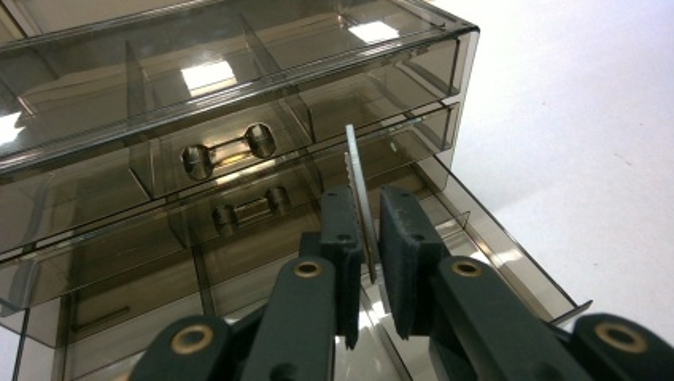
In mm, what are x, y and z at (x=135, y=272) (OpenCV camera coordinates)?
(-119, 48, 203)

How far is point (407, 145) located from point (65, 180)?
148 mm

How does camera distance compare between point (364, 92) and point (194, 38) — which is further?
point (194, 38)

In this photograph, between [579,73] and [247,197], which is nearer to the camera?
[247,197]

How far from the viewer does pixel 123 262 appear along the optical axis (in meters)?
0.156

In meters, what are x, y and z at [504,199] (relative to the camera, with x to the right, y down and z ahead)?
(0.111, 0.006, 0.228)

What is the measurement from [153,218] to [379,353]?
0.121 m

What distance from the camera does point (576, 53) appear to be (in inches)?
13.94

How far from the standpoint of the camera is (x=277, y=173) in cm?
15.7

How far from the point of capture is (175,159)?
0.134 meters

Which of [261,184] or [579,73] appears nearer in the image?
[261,184]

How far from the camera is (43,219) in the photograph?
0.426 ft

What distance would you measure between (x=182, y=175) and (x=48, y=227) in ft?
0.175

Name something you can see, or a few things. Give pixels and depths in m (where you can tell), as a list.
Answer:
- box (239, 88): 0.132 m
- open drawer (491, 238): 0.205 m
- thin grey divider strip (355, 170)

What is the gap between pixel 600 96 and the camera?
300 mm

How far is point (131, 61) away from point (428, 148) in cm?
17.1

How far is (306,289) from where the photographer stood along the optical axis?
0.064m

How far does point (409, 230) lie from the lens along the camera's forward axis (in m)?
0.078
